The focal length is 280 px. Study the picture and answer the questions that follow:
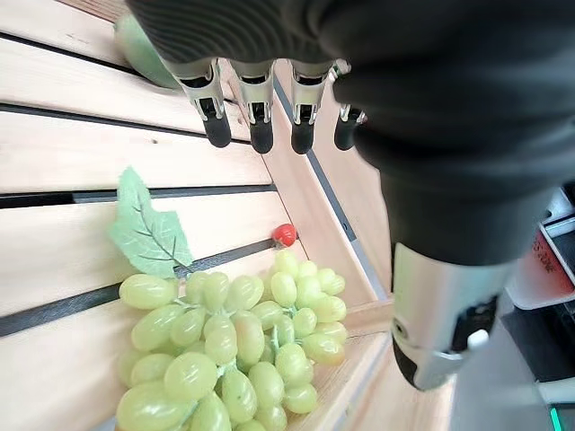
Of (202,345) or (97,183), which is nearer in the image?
(202,345)

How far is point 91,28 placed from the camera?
0.275m

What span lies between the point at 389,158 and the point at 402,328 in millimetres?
57

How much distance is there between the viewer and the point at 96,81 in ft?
0.829

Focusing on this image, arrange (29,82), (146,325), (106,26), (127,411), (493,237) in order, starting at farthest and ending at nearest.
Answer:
(106,26), (29,82), (146,325), (127,411), (493,237)

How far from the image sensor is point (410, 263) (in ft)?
0.247

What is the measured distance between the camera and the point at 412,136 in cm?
5.4

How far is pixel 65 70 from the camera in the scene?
23.5 cm

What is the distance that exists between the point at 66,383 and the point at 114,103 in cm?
22.6

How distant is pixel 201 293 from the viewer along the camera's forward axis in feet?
0.610

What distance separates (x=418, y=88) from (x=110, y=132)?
267mm

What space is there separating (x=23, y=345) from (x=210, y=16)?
0.188 meters

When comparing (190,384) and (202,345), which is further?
(202,345)

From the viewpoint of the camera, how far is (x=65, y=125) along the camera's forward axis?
0.214m

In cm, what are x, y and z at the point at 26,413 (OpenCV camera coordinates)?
(-13.5, 9.2, 14.0)

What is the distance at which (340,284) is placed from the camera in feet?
0.902

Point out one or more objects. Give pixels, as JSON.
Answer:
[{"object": "grapes", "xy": [243, 350]}, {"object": "leaf", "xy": [152, 233]}]

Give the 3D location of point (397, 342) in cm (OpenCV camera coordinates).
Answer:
(3.5, 3.7, 9.4)
